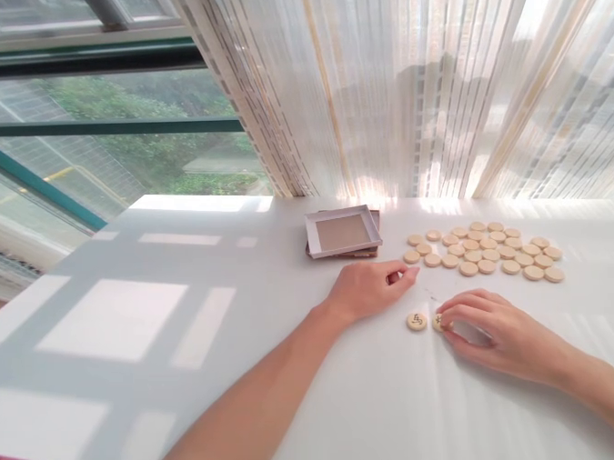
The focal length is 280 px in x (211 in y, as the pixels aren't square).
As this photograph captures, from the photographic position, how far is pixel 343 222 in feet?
1.667

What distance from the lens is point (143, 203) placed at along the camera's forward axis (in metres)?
0.757

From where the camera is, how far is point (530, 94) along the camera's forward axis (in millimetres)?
284

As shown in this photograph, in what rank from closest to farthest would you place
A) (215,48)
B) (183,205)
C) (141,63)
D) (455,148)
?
(215,48), (455,148), (141,63), (183,205)

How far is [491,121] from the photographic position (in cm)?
37.1

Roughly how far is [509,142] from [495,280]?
0.899 ft

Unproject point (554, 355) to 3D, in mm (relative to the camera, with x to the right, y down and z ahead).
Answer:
(238, 163, 252)

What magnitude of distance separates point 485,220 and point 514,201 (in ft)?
0.317

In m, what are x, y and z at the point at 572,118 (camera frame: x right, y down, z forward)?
(0.349, -0.193, 0.292)

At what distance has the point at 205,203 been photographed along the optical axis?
0.705 metres

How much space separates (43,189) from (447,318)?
50.52 inches

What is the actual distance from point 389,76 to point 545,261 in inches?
16.17

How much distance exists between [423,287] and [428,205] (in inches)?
8.65

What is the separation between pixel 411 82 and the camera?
0.334 meters

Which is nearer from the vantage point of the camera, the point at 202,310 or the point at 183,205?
the point at 202,310

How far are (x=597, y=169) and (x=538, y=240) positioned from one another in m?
0.189

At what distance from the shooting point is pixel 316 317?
0.371 meters

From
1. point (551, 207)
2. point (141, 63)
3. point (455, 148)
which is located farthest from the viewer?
point (141, 63)

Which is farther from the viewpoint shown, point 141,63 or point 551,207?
point 141,63

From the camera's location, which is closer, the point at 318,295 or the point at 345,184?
the point at 318,295

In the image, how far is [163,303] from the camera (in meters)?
0.510

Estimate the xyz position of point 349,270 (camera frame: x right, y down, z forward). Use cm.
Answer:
(5.9, 7.1, 38.9)

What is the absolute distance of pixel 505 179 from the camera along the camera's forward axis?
446 mm
